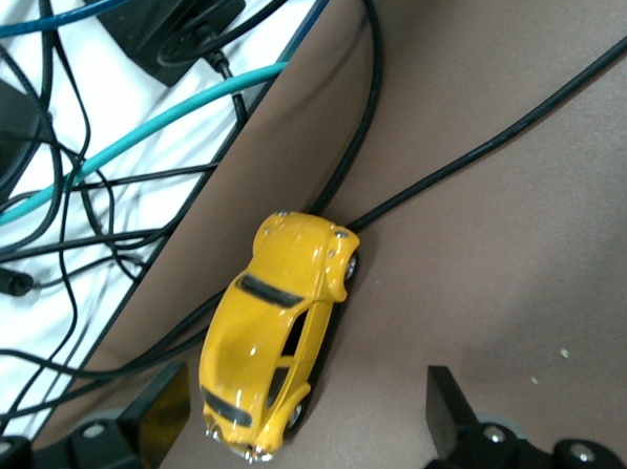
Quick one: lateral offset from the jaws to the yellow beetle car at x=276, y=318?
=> 0.5 in left
